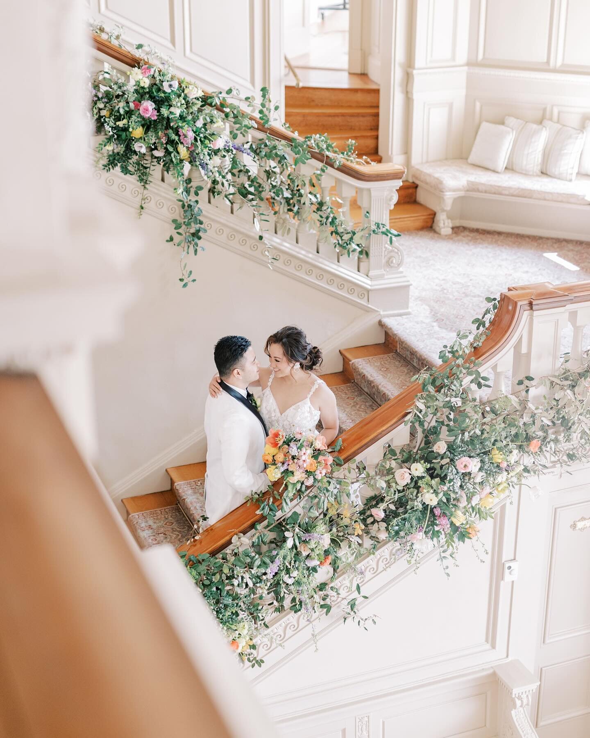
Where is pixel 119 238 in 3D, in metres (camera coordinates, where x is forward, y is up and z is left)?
(0.39, 0.07, 0.09)

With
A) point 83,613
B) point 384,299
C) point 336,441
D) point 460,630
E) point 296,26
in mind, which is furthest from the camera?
point 296,26

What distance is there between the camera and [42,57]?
38cm

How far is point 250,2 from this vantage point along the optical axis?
5.62 meters

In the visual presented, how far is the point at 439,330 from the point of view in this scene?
5.18 m

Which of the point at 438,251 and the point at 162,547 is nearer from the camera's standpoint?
the point at 162,547

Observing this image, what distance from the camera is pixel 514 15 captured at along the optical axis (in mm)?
7156

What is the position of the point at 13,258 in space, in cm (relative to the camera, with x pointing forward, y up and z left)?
(38, 5, 14)

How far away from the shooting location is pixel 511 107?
7.46 m

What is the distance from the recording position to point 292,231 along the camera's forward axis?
16.0 ft

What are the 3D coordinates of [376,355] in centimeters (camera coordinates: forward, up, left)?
(521, 9, -54)

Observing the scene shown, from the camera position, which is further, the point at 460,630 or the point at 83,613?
the point at 460,630

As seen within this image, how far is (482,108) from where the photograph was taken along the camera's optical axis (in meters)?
7.59

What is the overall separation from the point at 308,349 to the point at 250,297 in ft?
3.80

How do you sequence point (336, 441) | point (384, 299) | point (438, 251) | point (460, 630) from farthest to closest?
point (438, 251) → point (384, 299) → point (460, 630) → point (336, 441)

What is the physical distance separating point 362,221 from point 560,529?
223 centimetres

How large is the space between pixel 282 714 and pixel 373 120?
5663 mm

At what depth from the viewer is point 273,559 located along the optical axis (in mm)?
3492

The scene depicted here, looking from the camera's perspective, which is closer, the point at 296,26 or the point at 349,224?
the point at 349,224

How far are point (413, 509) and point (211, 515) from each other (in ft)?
3.59

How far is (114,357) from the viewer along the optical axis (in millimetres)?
4812

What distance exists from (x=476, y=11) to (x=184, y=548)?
5.90 metres

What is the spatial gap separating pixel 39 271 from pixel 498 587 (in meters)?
4.31
